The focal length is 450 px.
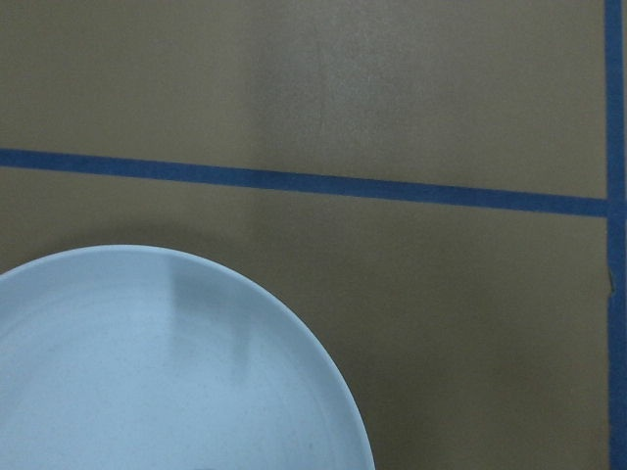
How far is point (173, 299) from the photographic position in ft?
0.724

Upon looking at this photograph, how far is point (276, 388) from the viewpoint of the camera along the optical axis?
8.51 inches

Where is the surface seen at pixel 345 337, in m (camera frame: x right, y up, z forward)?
(0.015, -0.052, 0.228)

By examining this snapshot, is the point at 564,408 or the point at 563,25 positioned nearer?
the point at 564,408

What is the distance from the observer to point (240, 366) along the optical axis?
22.0 centimetres

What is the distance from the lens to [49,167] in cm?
24.3

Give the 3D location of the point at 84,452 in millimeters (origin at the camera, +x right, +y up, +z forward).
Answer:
(-110, -105, 215)

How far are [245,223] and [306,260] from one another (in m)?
0.037

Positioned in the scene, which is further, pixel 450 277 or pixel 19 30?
pixel 19 30

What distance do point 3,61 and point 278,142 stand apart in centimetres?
16.3

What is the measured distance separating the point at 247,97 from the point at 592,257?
0.200 m

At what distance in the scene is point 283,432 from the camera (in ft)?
0.705

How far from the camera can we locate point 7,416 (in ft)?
0.709

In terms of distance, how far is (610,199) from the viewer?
23.8 centimetres

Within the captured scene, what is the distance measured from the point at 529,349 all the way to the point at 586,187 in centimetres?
9.1

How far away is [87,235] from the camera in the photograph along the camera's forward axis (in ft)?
0.780

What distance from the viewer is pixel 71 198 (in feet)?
0.790

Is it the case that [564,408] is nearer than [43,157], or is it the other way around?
[564,408]

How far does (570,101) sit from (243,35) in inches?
7.23

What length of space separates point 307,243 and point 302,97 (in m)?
0.081

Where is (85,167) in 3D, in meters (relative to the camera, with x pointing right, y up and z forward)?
(-0.123, 0.035, 0.243)
